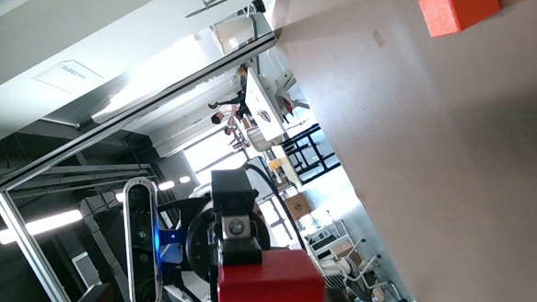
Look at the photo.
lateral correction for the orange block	right
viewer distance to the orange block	35.0 cm
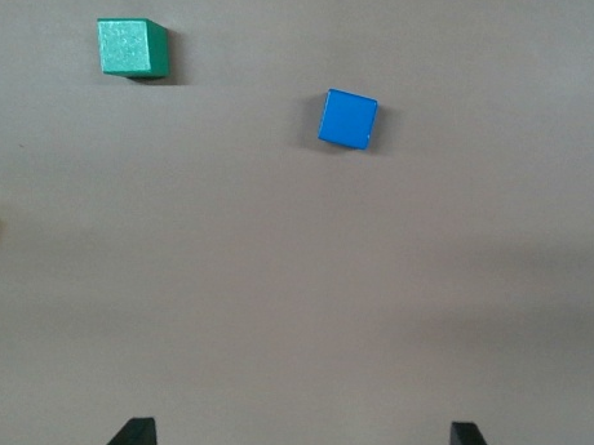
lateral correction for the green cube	left
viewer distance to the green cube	47.4 cm
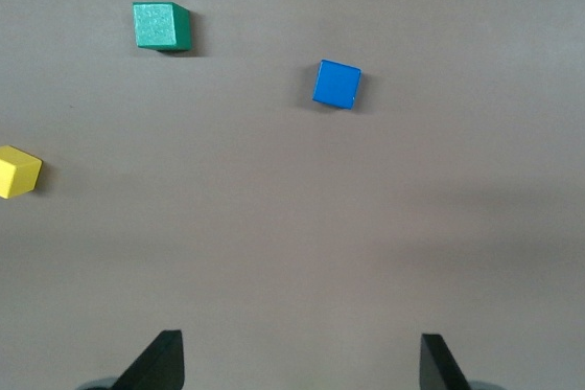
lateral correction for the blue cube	right
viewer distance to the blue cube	49.0 cm
